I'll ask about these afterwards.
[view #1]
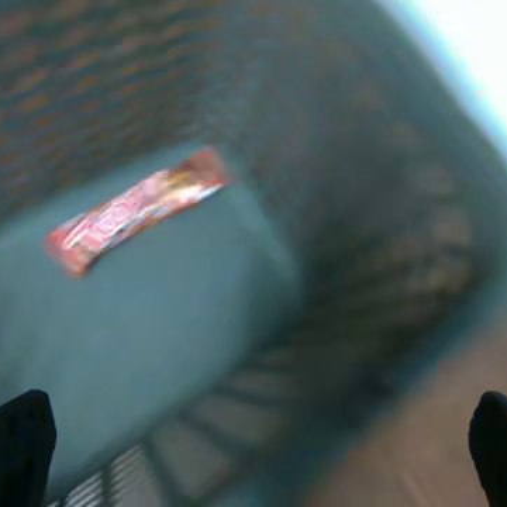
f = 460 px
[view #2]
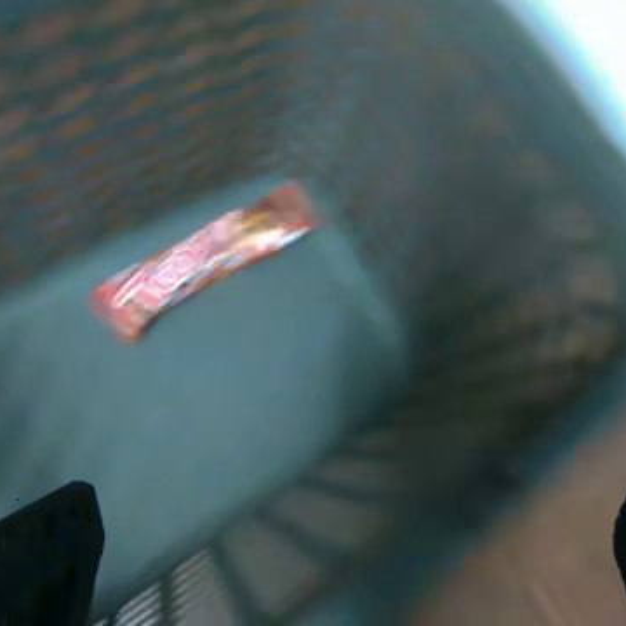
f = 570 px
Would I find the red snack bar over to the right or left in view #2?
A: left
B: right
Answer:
A: left
